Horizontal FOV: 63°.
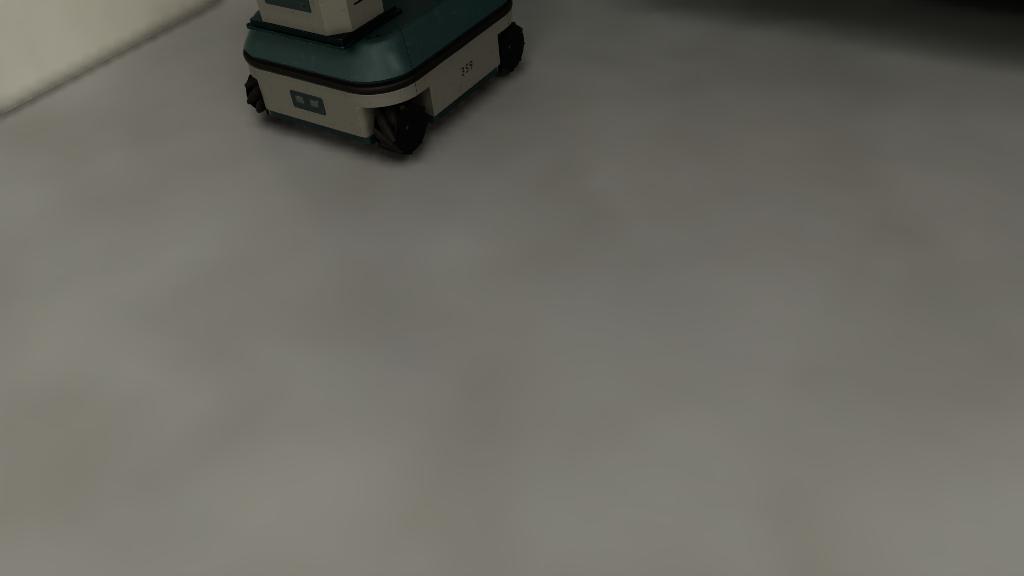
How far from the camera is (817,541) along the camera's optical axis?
1095mm

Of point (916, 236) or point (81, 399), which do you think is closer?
point (81, 399)

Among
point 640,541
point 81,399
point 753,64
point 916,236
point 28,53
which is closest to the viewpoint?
point 640,541

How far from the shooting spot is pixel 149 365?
1.44m

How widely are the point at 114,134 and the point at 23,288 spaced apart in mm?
577

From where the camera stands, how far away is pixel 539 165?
1.81m

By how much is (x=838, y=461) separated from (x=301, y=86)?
4.402ft

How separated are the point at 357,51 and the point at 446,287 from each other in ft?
1.89

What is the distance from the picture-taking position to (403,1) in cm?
188.2

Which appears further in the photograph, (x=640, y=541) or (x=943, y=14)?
(x=943, y=14)

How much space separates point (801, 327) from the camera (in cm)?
138.6

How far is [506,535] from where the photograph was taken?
3.737 feet

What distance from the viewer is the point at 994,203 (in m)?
1.59

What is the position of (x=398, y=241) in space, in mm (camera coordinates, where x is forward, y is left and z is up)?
(1648, 225, 92)

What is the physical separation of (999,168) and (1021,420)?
2.203 ft

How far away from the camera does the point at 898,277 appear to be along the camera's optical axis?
1.46m

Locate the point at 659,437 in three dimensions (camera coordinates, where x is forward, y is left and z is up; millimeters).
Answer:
(1241, -220, -223)

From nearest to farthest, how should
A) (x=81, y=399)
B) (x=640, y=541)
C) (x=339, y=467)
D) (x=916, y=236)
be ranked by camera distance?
(x=640, y=541)
(x=339, y=467)
(x=81, y=399)
(x=916, y=236)

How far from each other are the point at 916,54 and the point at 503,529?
162.0 centimetres

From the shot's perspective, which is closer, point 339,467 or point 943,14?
point 339,467

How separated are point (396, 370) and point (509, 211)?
0.46 m

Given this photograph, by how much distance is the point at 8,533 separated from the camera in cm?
120.7

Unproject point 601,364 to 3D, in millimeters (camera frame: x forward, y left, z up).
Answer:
(1360, -146, -125)
